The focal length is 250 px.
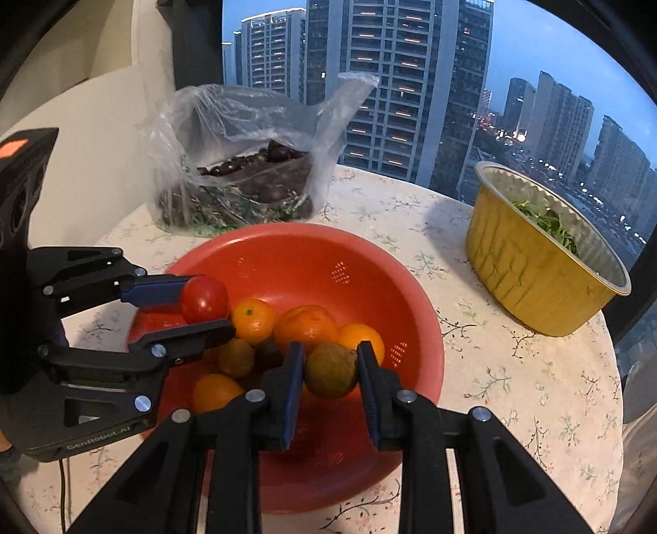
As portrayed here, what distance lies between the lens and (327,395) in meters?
0.107

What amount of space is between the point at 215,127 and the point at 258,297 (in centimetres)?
24.1

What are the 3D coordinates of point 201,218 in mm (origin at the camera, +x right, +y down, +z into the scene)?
(-152, -80, 265)

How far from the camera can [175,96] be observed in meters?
0.215

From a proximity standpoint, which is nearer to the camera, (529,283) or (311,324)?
(311,324)

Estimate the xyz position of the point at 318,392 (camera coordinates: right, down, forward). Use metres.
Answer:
(-0.005, 0.048, 0.107)

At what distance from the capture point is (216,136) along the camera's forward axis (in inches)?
10.46

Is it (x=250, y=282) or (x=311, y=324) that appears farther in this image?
(x=250, y=282)

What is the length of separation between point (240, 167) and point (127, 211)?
318 mm

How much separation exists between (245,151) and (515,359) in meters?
0.403

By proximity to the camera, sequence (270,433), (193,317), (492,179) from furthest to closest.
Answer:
(492,179), (193,317), (270,433)

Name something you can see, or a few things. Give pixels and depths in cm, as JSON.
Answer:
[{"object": "round table", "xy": [513, 370], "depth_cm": 17.2}, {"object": "small greenish-brown fruit", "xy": [331, 371], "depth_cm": 10.6}, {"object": "gold foil tub", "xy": [530, 271], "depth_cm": 17.5}]

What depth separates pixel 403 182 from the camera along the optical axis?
15.61 inches

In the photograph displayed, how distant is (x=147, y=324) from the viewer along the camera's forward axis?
0.133 meters

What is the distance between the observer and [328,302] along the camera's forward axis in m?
0.210

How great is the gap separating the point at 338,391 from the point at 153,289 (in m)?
0.121

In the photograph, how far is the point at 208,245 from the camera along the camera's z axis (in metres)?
0.183

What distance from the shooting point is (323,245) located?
199mm
